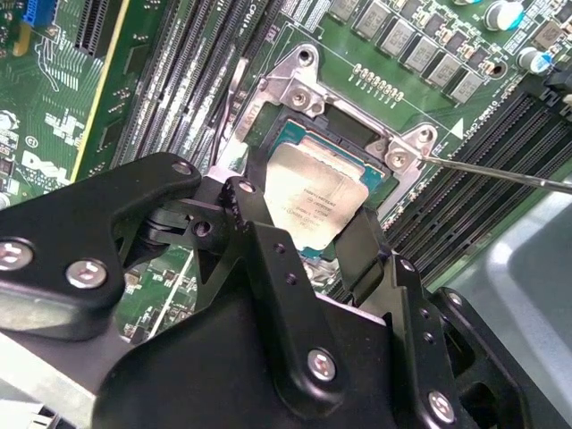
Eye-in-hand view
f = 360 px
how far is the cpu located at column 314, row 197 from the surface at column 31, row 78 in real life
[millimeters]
120 millimeters
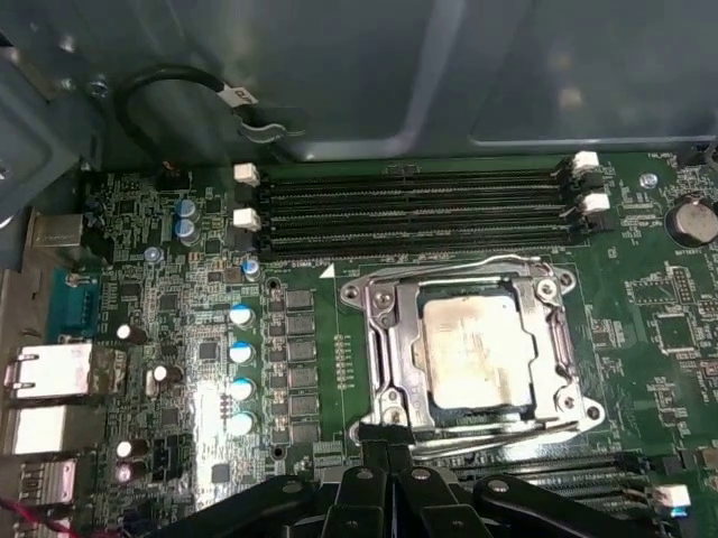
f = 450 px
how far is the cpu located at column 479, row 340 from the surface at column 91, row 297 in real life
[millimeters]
158 millimeters
